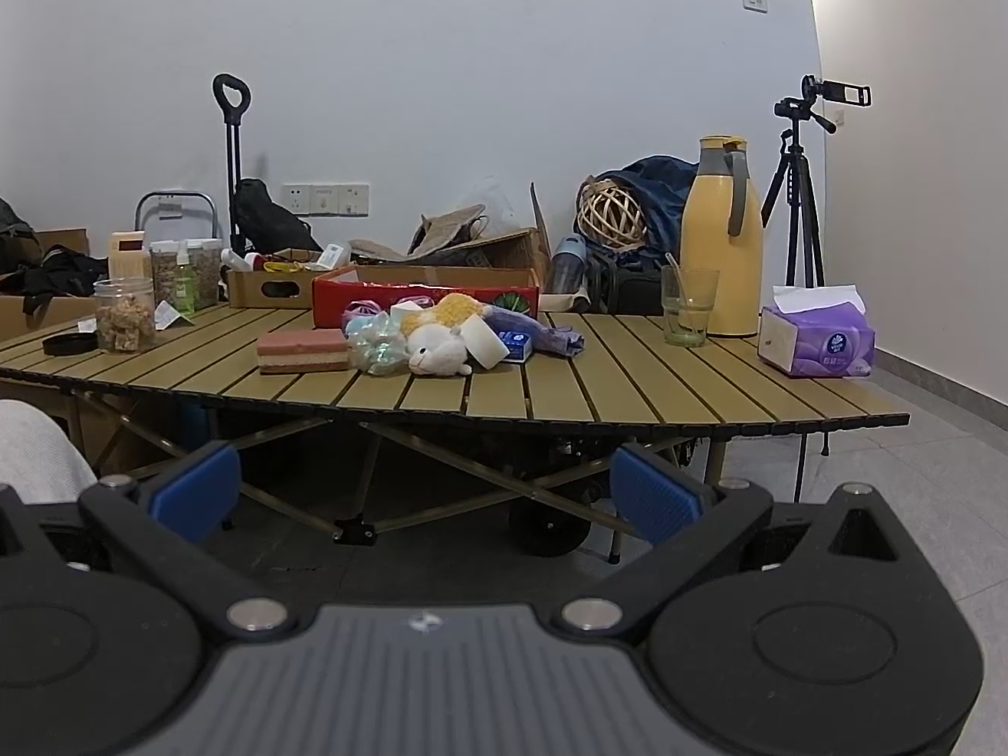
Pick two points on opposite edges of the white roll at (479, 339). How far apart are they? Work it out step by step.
True span ≈ 5.8 cm
Endpoints: (463, 322), (499, 362)
Apparent span = √((499 − 463)² + (362 − 322)²) = 54 px
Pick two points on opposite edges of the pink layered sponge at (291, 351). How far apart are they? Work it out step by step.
True span ≈ 10.1 cm
Endpoints: (256, 353), (348, 348)
Apparent span = √((348 − 256)² + (353 − 348)²) = 92 px
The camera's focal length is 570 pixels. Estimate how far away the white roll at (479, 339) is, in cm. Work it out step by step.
Depth = focal length × true span / apparent span = 570 × 5.8 / 54 = 61.2 cm
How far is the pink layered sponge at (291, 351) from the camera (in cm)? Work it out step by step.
Depth = focal length × true span / apparent span = 570 × 10.1 / 92 = 62.6 cm
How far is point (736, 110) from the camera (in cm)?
141.5
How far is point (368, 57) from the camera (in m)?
1.51
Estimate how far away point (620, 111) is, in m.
1.46
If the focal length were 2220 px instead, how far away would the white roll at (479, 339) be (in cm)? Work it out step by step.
Depth = focal length × true span / apparent span = 2220 × 5.8 / 54 = 238.4 cm
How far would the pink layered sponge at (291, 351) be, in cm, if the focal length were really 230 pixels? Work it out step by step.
Depth = focal length × true span / apparent span = 230 × 10.1 / 92 = 25.2 cm
